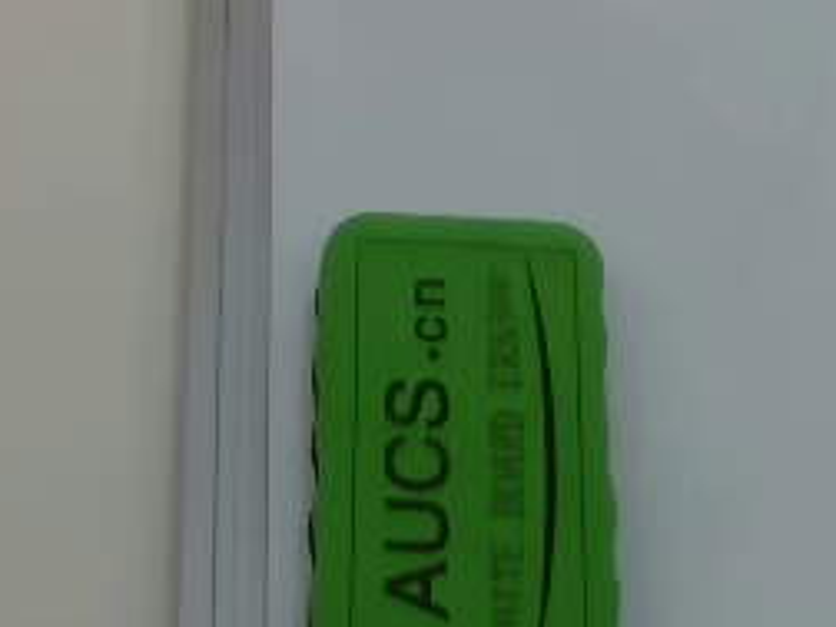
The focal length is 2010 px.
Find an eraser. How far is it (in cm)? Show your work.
Pixel: (462, 482)
Edges: (315, 483), (610, 487)
Span in the image = sqrt((610 - 315)^2 + (487 - 483)^2) = 295 px
Actual span ≈ 5.6 cm
Distance = focal length * actual span / span in the image = 2010 * 5.6 / 295 = 38.2 cm
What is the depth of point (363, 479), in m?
0.38
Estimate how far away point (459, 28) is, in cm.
45.3
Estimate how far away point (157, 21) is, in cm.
44.8
